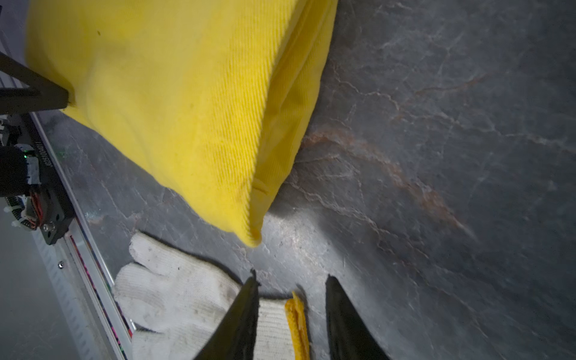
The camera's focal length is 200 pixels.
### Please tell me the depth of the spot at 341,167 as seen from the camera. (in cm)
12cm

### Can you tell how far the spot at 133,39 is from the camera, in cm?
14cm

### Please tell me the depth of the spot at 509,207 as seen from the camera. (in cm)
9cm

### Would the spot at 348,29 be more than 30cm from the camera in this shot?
No

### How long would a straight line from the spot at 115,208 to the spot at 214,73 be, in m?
0.21m

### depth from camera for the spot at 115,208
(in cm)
22cm

